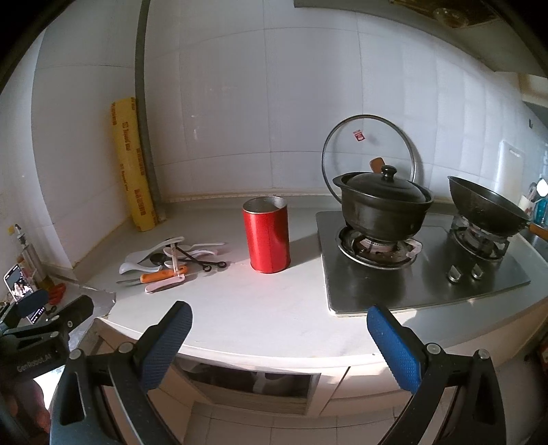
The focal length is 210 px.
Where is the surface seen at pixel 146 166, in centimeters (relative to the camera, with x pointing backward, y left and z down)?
(-57.5, 42.8, -24.1)

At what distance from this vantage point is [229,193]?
71.4cm

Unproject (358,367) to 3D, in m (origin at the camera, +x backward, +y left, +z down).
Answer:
(-0.312, -0.150, 0.231)

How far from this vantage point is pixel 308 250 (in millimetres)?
496

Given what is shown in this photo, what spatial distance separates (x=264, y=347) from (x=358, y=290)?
197mm

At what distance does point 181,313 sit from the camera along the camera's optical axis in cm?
9.6

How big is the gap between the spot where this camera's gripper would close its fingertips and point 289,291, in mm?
265

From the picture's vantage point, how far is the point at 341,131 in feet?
1.878

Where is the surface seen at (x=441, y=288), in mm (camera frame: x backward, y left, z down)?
(-336, -348, 103)

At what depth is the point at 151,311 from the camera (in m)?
0.341

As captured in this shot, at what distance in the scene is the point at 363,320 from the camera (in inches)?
12.24

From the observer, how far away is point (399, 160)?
0.585 meters

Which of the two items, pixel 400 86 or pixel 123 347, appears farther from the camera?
pixel 400 86

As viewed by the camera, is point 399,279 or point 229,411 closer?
point 399,279

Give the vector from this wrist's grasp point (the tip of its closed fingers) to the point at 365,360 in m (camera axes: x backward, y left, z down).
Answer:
(-0.129, -0.133, 0.144)

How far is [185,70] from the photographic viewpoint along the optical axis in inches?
19.40

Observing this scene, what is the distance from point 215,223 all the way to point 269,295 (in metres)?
0.348

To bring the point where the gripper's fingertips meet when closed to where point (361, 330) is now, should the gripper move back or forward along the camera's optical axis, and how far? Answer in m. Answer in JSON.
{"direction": "forward", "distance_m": 0.165}

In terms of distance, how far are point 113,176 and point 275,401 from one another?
0.896m

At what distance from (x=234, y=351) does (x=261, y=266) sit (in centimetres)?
18.8

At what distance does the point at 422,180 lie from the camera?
1.974 feet

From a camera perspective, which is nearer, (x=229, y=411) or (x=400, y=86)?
(x=400, y=86)

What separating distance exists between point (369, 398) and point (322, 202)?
64.5 centimetres

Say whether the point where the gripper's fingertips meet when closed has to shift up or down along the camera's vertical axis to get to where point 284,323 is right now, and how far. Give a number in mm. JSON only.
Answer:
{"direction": "down", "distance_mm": 100}

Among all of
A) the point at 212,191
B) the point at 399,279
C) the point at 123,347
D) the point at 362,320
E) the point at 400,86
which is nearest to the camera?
the point at 123,347

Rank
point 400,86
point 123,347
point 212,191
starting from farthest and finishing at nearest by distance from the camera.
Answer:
point 212,191
point 400,86
point 123,347

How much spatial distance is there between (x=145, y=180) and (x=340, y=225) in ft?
2.054
